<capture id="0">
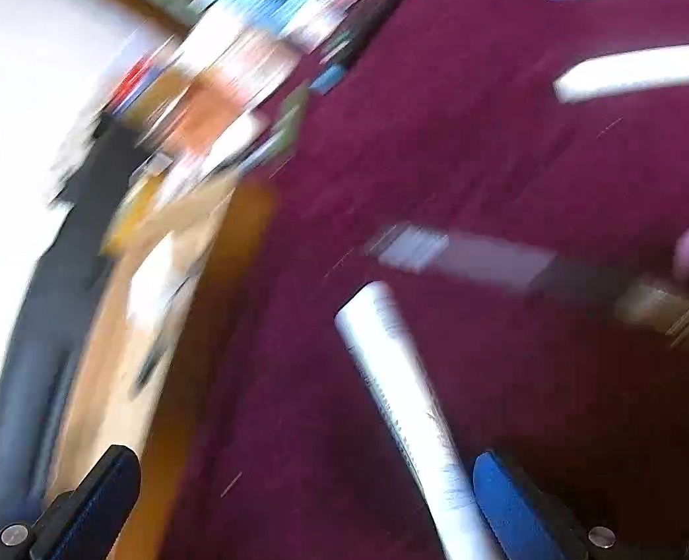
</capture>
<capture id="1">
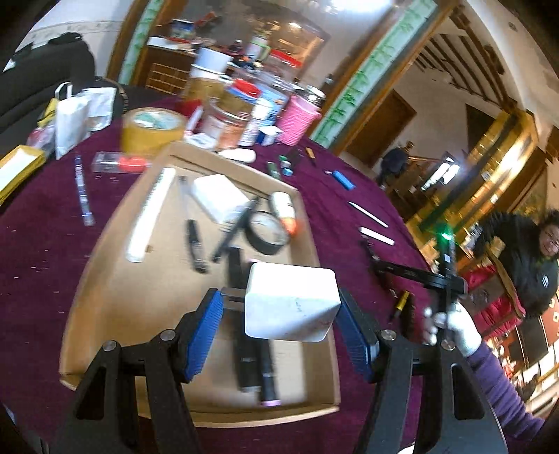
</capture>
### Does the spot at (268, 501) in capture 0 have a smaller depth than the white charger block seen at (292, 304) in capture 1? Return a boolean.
False

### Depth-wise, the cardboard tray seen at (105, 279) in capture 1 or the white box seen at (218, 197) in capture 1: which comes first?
cardboard tray

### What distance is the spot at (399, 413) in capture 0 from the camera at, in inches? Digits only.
5.7

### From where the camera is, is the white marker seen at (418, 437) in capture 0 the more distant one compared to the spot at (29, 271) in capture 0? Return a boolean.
False

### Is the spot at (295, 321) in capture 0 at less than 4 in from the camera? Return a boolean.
False

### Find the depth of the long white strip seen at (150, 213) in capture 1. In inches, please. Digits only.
7.8

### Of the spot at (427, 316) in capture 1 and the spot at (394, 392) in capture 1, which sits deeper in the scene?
spot at (427, 316) in capture 1

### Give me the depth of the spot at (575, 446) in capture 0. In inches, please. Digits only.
3.9

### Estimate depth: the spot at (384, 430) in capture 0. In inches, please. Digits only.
5.7

